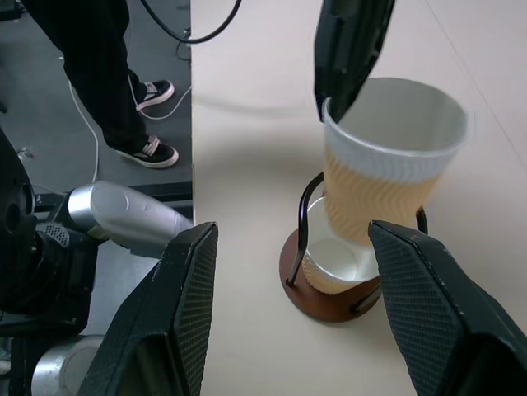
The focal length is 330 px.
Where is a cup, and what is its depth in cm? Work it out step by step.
Location: (377, 176)
Endpoints: (325, 162), (449, 161)
Apparent span = sqrt((449 - 325)**2 + (162 - 161)**2) = 124 px
True span ~ 5.8 cm
Distance = focal length * true span / apparent span = 330 * 5.8 / 124 = 15.4 cm
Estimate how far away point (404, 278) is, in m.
0.078
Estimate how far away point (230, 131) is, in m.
0.415
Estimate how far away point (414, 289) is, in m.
0.074
